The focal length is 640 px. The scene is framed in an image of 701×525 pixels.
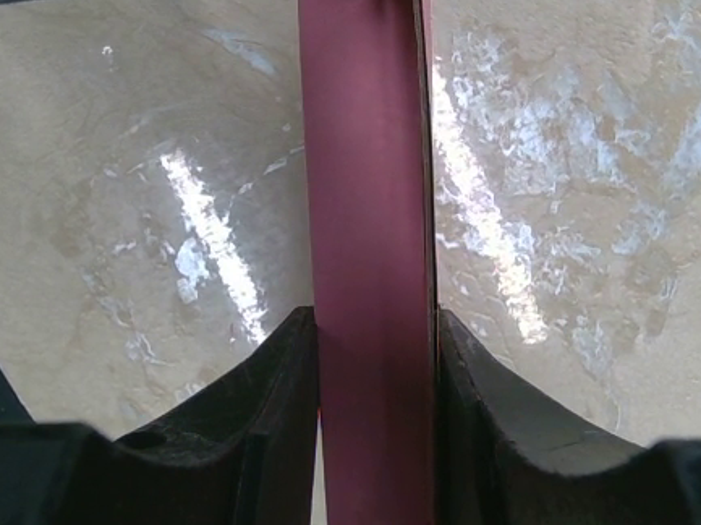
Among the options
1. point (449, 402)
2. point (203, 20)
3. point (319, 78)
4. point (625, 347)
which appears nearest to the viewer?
point (449, 402)

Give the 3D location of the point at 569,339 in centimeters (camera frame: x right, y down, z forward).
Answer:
(7.6, 2.7, 22.0)

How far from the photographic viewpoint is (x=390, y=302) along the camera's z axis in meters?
0.127

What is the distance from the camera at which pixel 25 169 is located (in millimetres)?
200

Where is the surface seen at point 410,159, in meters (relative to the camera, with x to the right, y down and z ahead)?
(0.012, -0.020, 0.122)

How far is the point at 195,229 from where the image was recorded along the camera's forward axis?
206mm

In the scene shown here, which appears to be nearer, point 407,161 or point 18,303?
point 407,161

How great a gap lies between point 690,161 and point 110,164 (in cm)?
18.8

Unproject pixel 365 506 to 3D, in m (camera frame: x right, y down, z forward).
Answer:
(0.003, 0.052, 0.139)

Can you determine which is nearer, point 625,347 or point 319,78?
point 319,78

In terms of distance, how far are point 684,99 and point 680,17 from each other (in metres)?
0.026

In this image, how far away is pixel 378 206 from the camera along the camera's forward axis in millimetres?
125

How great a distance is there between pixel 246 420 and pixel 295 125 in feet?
0.434

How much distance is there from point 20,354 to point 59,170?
6.3 cm

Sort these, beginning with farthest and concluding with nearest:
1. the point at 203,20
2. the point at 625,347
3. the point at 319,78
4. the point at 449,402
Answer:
the point at 625,347 > the point at 203,20 > the point at 319,78 > the point at 449,402

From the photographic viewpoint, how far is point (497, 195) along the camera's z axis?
8.13 inches

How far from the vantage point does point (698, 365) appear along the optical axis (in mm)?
224

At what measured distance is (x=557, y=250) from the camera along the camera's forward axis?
21.2 cm

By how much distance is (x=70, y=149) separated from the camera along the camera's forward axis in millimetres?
199

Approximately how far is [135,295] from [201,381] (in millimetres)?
36

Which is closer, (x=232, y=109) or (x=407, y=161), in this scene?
(x=407, y=161)

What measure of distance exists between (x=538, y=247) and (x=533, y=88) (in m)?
0.052

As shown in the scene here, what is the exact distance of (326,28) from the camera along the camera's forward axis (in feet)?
0.390
